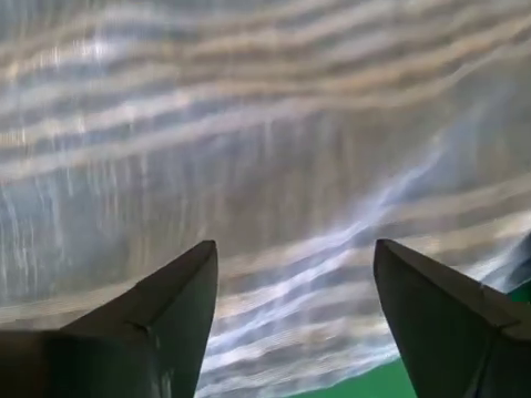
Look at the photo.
> According to the camera on the gripper, do we move up or down to point at the cloth at (213, 123)?
[A] up
[B] down
A
> I'm aiming for the cloth at (213, 123): left or right from here?
[A] left
[B] right
A
> In the direction the gripper is pointing, how far off is the cloth at (213, 123)?
[A] 8 centimeters
[B] 4 centimeters
A
